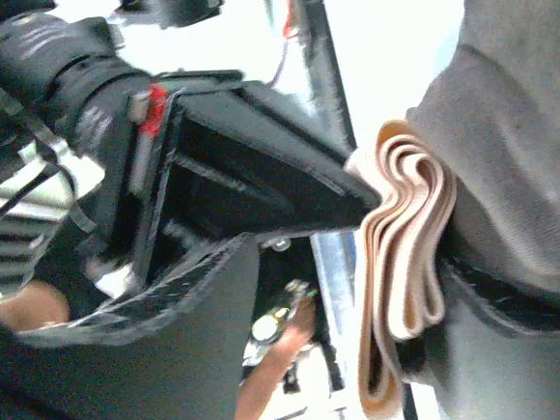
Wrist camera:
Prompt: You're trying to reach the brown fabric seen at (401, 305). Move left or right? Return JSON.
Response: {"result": "right"}

